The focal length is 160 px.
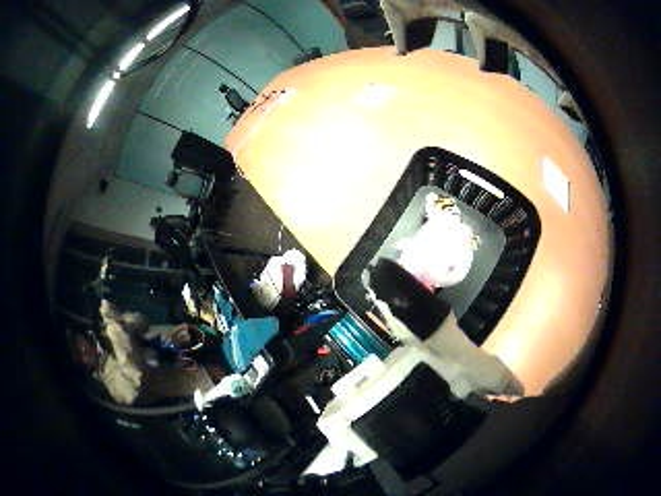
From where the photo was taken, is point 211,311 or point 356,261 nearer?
point 356,261

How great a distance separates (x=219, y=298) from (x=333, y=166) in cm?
67.6

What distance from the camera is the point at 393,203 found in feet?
0.997

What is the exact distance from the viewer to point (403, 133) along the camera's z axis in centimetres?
41.5

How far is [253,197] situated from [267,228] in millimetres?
805

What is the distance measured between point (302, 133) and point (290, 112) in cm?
33.9

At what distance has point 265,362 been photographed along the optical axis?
0.415 metres

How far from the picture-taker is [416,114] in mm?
397

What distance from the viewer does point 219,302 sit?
523mm

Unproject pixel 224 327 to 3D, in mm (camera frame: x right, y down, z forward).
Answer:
(-489, 402, 596)

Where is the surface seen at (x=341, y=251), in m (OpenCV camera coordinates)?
(0.046, 0.023, 0.468)

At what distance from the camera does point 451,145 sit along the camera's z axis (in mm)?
331

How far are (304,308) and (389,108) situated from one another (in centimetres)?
122.7

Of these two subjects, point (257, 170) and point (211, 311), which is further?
point (257, 170)

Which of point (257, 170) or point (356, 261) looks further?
point (257, 170)

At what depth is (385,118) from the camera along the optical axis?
0.458m

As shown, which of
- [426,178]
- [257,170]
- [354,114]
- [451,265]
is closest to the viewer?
[451,265]

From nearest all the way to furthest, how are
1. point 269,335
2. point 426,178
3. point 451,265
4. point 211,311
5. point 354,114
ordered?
point 451,265
point 426,178
point 269,335
point 354,114
point 211,311

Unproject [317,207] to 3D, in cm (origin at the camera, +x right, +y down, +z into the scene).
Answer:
(-3.4, -12.7, 54.3)

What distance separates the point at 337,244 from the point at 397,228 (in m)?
0.185

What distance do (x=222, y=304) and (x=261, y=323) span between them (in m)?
0.214

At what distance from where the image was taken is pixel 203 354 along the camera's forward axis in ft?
1.738

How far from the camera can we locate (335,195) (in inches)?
20.16
